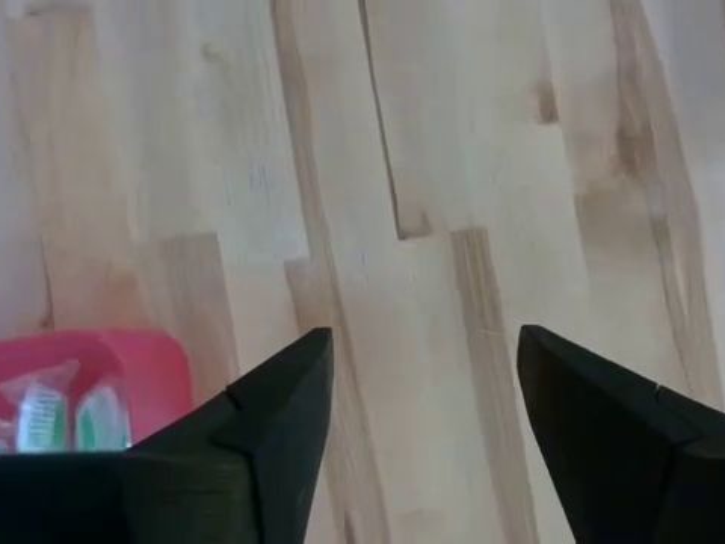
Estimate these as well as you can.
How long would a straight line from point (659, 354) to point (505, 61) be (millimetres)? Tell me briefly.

Between point (659, 354) and point (505, 61), the distance is 161 mm.

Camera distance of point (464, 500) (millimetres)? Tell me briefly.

The estimated depth of point (464, 500) from the camera is 237 mm.

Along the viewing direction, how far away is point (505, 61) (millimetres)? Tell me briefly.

The distance from the camera to point (505, 61) is 235 mm.

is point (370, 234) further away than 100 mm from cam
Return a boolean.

true

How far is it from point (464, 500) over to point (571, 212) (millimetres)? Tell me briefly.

The distance of point (464, 500) from point (571, 212) is about 150 mm.

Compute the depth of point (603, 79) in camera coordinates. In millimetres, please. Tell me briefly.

Point (603, 79) is at a depth of 231 mm.

